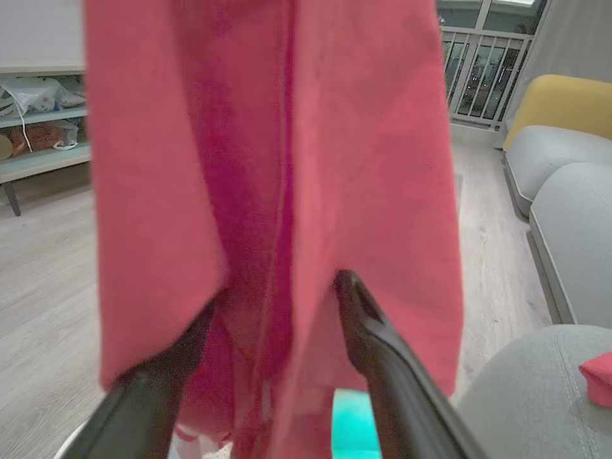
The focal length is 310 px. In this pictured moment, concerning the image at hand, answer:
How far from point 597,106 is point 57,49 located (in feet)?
10.638

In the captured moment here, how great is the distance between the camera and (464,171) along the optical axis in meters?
2.402

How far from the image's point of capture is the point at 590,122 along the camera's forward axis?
90.94 inches

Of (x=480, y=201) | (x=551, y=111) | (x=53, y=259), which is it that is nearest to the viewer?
(x=53, y=259)

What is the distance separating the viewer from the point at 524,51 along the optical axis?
122.96 inches

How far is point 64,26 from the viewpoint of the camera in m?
1.369

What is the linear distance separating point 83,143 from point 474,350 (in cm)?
173.1

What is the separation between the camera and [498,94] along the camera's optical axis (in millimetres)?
3371

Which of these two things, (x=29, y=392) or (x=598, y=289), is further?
(x=598, y=289)

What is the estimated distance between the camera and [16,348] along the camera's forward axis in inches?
25.68

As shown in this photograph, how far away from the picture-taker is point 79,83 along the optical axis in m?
1.288

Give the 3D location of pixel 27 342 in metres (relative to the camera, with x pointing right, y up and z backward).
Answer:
(-0.648, -0.266, -0.671)

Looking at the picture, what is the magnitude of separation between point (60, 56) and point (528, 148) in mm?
2519

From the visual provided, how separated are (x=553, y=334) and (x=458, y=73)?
12.236ft

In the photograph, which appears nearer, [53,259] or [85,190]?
[53,259]

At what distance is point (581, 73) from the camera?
2801mm

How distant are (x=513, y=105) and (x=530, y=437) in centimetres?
364.1

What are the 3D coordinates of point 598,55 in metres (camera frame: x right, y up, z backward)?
(2.348, 1.405, -2.701)

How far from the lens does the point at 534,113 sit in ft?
8.155

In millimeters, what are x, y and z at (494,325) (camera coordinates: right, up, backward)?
(534, -274, -962)

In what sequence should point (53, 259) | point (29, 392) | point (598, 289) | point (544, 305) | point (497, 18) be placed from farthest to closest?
point (497, 18)
point (544, 305)
point (53, 259)
point (598, 289)
point (29, 392)

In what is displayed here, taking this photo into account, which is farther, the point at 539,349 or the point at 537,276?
the point at 537,276

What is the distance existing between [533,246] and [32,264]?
190.2cm
